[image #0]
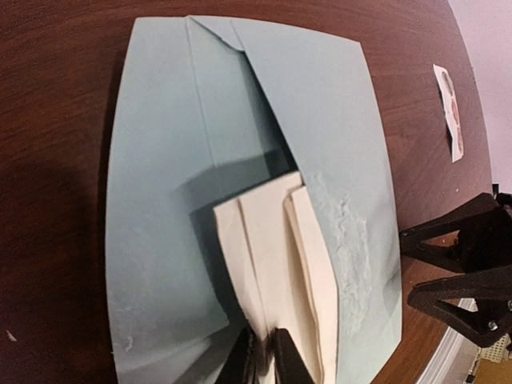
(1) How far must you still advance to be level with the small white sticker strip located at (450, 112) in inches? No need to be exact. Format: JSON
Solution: {"result_in": 8}
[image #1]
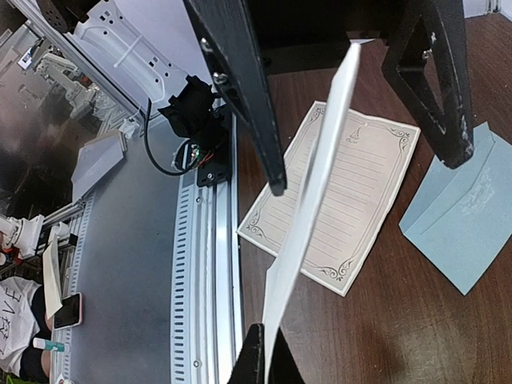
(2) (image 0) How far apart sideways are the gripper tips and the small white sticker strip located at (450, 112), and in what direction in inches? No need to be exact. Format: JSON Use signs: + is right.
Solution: {"right_in": 9}
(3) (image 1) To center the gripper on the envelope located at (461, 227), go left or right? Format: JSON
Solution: {"result": "right"}
